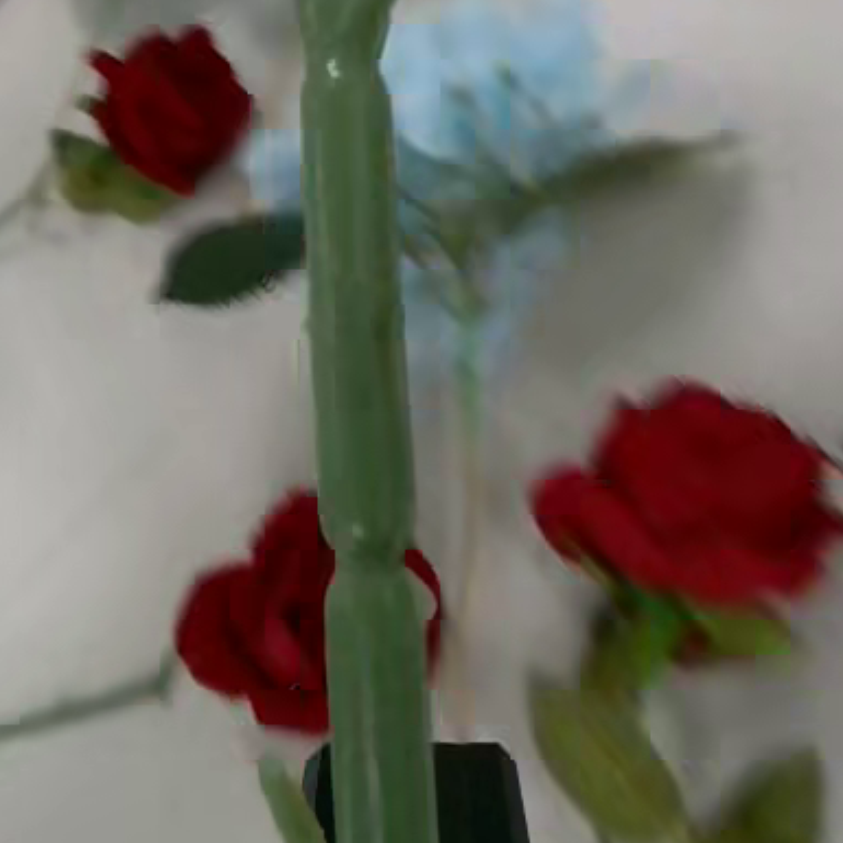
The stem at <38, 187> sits 54.8 centimeters from the camera.
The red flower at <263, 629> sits 29.2 centimeters from the camera.
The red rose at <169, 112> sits 43.0 centimeters from the camera.
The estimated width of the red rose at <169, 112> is 7.6 centimeters.
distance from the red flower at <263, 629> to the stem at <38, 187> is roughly 37.1 centimeters
